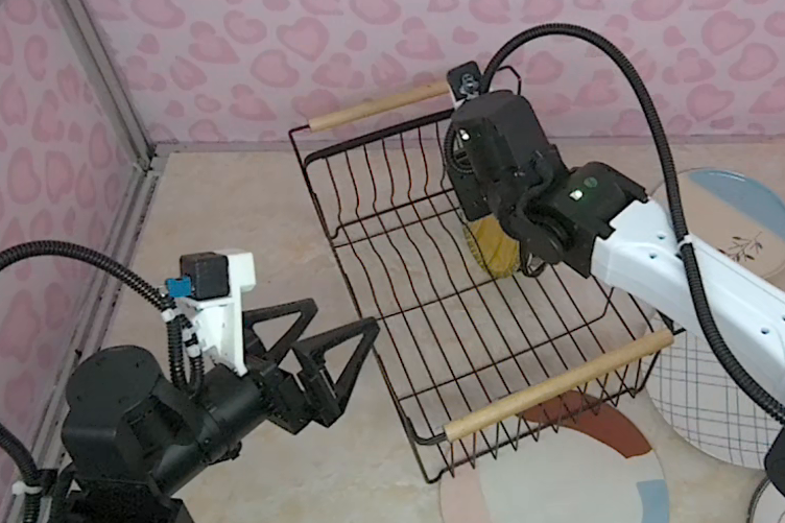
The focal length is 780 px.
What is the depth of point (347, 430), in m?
0.929
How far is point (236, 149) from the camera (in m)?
1.233
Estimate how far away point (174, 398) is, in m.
0.539
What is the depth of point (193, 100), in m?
1.204
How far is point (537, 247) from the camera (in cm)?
62.3
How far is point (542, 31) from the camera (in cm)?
67.6
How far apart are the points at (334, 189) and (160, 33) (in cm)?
34.3
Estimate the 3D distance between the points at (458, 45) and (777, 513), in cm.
72.5
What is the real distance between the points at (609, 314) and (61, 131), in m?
0.771
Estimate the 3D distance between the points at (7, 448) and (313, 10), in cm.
72.1
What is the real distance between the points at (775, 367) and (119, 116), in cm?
102.3
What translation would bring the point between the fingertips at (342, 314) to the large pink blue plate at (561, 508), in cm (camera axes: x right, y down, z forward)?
20.9, 24.5, 20.8
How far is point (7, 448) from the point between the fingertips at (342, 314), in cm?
25.7
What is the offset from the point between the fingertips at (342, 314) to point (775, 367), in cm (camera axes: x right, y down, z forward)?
31.3, 1.7, -14.3
